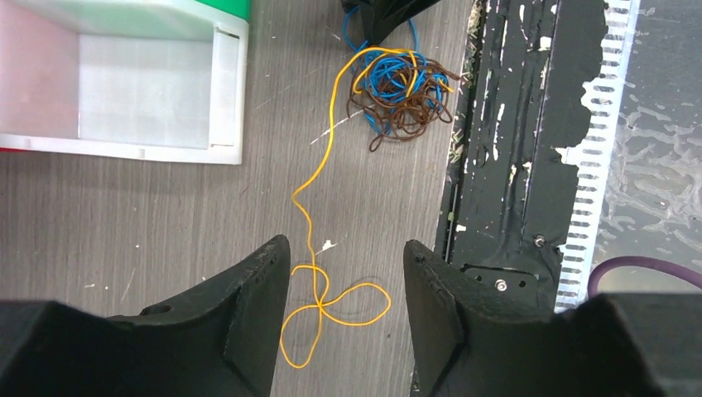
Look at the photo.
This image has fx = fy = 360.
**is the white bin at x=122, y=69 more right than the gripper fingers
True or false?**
false

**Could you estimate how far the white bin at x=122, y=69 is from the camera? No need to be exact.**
The camera sees the white bin at x=122, y=69 at a depth of 333 millimeters.

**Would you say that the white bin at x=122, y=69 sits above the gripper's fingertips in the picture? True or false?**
True.

